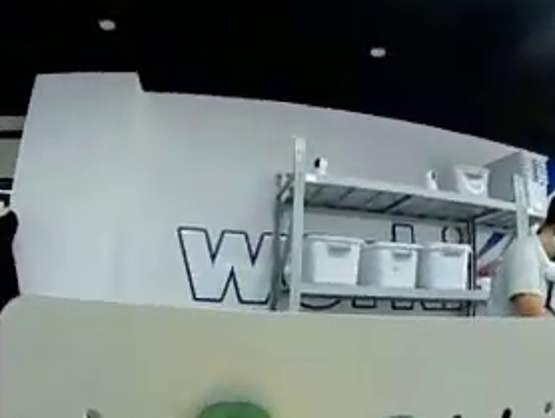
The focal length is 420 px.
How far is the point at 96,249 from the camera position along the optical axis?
2431mm

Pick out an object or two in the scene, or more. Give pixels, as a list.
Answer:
- person (548,271)

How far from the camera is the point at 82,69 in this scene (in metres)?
2.662

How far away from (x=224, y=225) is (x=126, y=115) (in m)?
1.019

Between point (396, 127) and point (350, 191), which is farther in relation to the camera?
point (396, 127)

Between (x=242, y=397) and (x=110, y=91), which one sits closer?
(x=242, y=397)

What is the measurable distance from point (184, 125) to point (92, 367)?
283.0cm

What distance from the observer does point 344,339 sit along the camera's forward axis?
0.133 metres

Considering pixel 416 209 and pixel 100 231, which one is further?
pixel 416 209

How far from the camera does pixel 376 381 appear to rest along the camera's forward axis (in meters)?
0.132

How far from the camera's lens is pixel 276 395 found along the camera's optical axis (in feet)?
0.414

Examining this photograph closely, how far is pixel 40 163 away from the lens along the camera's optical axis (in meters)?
2.484

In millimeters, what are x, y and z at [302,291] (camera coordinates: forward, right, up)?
(2086, 128, -408)

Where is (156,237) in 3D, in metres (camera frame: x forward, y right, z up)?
(2.578, -0.760, -0.171)

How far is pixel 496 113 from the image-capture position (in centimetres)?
291.4

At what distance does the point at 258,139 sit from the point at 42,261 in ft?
5.396

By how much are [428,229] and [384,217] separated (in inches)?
15.16

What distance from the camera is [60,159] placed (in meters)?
2.526
